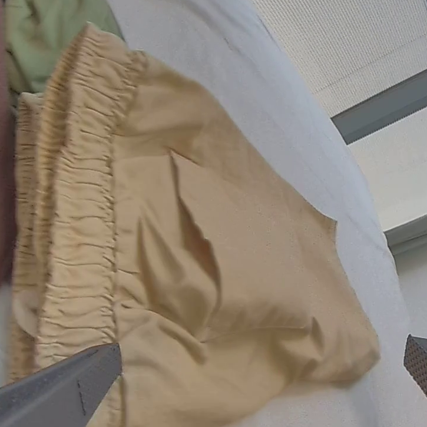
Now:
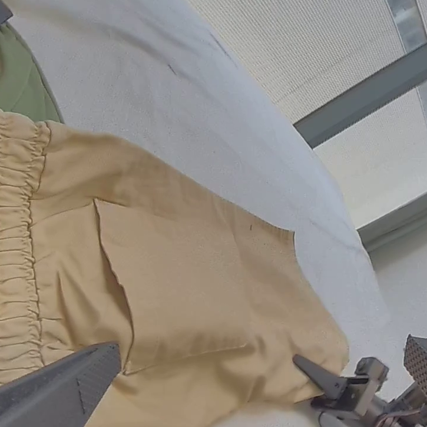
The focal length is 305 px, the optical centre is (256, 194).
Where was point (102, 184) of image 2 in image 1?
[181, 135]
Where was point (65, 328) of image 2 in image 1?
[142, 285]
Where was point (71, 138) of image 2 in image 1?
[163, 75]
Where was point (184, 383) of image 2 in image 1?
[243, 361]
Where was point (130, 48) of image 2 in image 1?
[189, 17]
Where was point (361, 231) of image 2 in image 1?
[387, 234]
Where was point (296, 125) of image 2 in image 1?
[333, 119]
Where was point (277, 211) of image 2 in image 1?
[317, 200]
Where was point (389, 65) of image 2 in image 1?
out of view
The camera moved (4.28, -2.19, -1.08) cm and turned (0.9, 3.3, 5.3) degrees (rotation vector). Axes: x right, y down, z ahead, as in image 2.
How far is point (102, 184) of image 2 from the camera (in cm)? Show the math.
Same point in image 1: (181, 135)
Lens distortion: too large to triangulate
Estimated depth ≈ 18.5 cm
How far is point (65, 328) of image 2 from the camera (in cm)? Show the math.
Same point in image 1: (142, 285)
Lens distortion: too large to triangulate
Estimated depth ≈ 12.6 cm
